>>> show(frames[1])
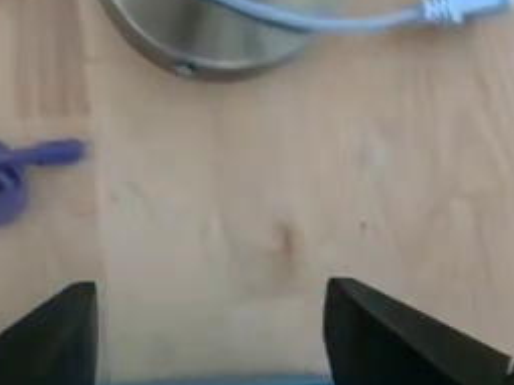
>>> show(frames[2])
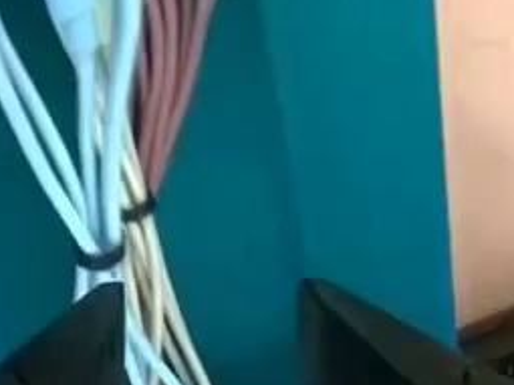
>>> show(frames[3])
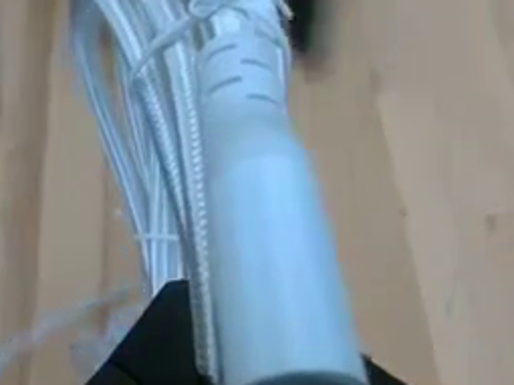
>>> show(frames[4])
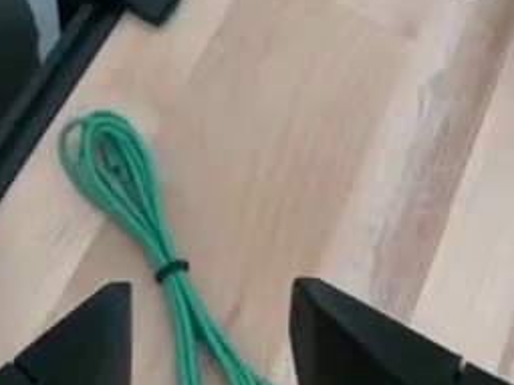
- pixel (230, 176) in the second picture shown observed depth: 208 mm.
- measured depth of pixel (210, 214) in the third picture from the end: 210 mm.
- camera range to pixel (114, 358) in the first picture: 232 mm.
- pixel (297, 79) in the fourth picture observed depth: 332 mm.
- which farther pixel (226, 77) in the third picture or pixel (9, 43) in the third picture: Pixel (9, 43) in the third picture.
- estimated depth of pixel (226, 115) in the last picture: 316 mm.
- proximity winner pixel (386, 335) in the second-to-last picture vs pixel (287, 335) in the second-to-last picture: Pixel (287, 335) in the second-to-last picture.
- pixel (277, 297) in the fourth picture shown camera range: 290 mm.
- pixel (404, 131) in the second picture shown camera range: 163 mm.
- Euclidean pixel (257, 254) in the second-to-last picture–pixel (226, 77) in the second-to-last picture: 34 mm.
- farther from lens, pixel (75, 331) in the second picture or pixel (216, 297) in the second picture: Pixel (216, 297) in the second picture.
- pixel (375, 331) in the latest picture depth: 86 mm.
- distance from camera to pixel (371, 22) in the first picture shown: 268 mm.
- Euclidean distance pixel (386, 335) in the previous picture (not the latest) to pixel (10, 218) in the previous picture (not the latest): 253 mm.
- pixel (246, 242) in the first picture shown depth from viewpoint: 251 mm.
